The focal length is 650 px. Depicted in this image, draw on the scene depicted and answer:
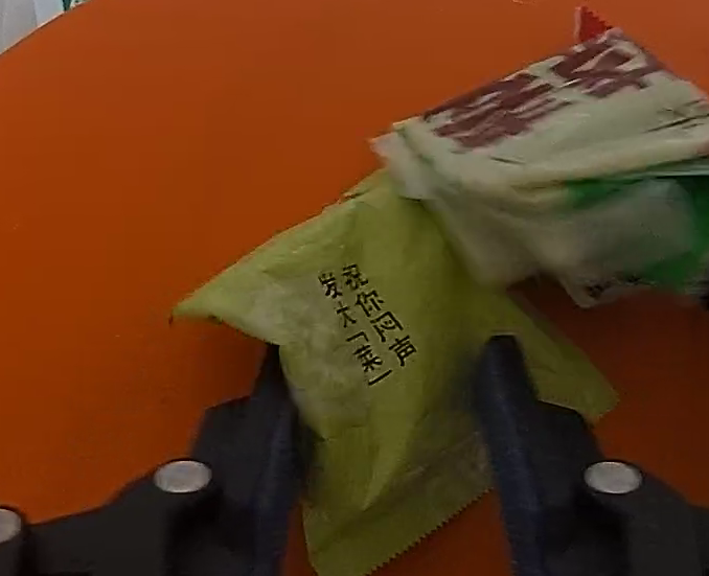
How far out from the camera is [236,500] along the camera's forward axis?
88 millimetres

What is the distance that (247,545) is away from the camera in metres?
0.082

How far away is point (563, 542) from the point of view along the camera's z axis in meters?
0.079

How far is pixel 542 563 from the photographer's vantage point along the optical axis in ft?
0.252
